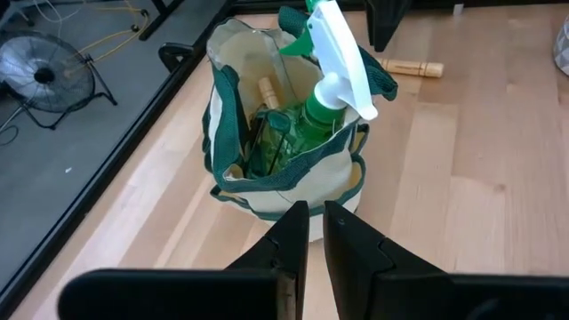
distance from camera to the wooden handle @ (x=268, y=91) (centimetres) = 34.0
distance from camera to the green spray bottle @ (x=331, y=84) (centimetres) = 19.5
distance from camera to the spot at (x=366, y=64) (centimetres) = 20.0
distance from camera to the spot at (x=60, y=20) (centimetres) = 330.2
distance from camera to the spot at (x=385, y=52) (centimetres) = 42.2
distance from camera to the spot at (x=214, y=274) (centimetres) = 3.5
